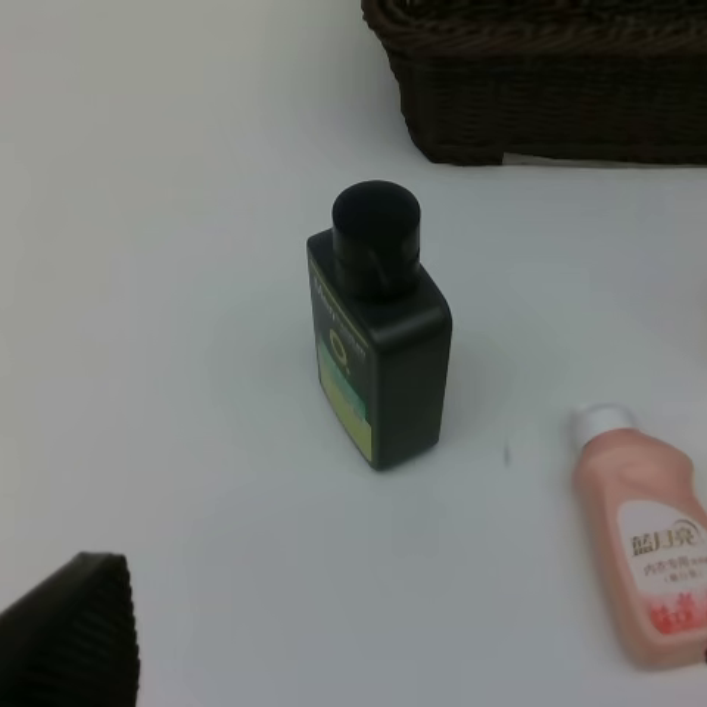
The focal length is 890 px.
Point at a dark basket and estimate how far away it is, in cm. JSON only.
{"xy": [691, 81], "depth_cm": 48.3}
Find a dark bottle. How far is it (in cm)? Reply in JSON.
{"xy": [380, 310], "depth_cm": 34.3}
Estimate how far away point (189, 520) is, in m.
0.408
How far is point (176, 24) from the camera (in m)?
0.626
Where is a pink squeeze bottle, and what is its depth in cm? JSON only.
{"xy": [659, 544], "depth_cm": 36.8}
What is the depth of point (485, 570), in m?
0.396
